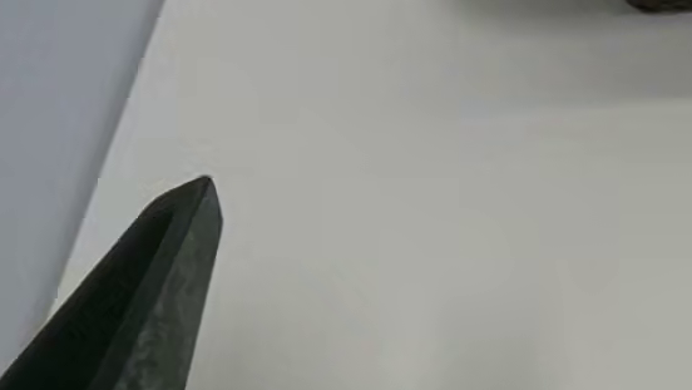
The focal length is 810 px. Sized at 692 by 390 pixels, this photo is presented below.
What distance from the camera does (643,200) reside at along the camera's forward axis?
11.92 inches

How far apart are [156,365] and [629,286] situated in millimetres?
230

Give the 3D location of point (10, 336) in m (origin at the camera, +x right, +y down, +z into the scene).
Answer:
(-0.140, 0.061, 0.361)

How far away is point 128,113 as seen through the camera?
42.8cm

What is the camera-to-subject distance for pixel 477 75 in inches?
14.41

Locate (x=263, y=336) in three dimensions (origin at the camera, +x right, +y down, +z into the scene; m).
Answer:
(-0.032, 0.057, 0.328)

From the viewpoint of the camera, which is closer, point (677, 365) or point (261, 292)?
point (677, 365)

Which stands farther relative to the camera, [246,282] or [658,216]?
[246,282]

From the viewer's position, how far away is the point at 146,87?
43.5 centimetres

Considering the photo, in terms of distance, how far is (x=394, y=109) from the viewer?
371 millimetres

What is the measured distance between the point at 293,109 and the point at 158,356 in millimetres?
302

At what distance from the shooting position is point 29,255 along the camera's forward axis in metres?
0.374

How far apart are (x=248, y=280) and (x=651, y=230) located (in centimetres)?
16.5

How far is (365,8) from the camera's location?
41.5 centimetres

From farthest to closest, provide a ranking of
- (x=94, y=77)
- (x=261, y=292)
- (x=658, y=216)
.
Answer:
(x=94, y=77), (x=261, y=292), (x=658, y=216)

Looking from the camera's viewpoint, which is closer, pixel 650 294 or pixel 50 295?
pixel 650 294

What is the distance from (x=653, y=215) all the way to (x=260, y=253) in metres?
0.163

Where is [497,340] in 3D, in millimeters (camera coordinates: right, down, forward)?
(56, 54, 292)

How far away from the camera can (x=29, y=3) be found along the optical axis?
1.262 feet

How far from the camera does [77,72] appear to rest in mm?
412

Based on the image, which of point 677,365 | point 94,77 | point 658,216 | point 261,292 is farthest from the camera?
point 94,77

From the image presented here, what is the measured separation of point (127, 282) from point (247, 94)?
31.5 cm

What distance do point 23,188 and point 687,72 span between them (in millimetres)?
291
